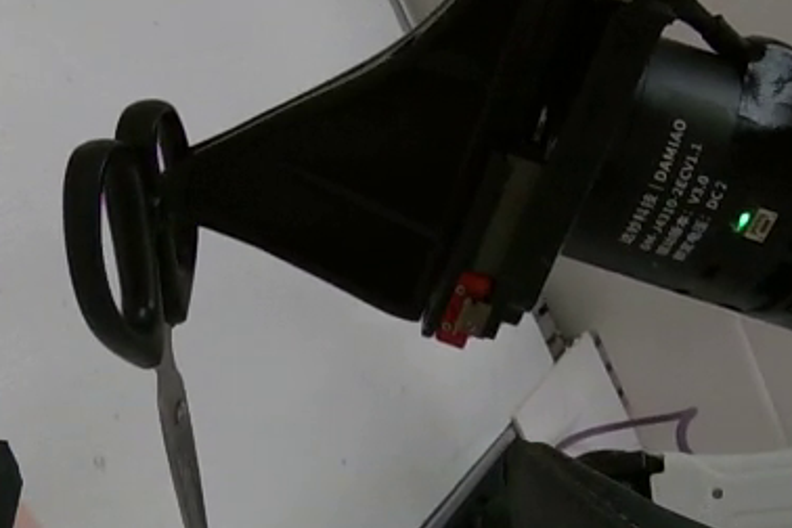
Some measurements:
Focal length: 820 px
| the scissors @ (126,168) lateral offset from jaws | left: 3 cm |
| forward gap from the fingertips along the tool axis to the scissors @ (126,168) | 7 cm |
